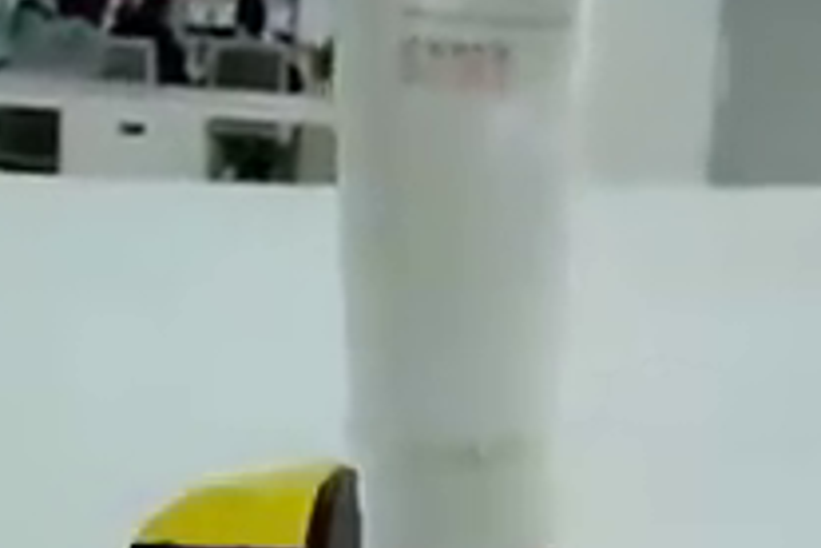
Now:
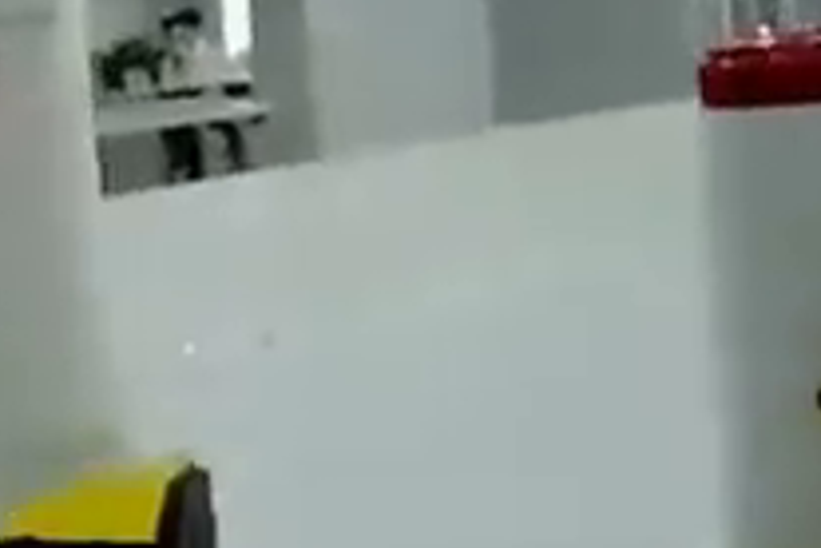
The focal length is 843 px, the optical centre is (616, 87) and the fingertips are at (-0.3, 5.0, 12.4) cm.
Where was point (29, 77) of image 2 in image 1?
[538, 80]
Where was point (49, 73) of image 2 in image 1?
[555, 79]
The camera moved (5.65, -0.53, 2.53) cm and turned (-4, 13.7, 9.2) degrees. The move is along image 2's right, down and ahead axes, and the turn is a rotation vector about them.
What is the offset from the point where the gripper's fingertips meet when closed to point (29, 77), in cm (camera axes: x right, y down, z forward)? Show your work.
Same point in image 1: (538, 80)
Lens distortion: too large to triangulate
Depth by eye ~ 13.3 cm
Right of the camera ~ -11.2 cm
Down from the camera ~ -0.2 cm
Offset = (right, down, depth) - fingertips = (-11.2, -0.2, 13.3) - (-0.3, 5.0, 12.4) = (-10.9, -5.2, 0.9) cm
Between the fingers? no
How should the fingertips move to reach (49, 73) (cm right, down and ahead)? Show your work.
Same point in image 1: (555, 79)
Lens distortion: too large to triangulate
Depth by eye ~ 13.7 cm
Right of the camera ~ -11.0 cm
Down from the camera ~ -0.3 cm
Offset = (right, down, depth) - fingertips = (-11.0, -0.3, 13.7) - (-0.3, 5.0, 12.4) = (-10.7, -5.3, 1.3) cm
Between the fingers? no
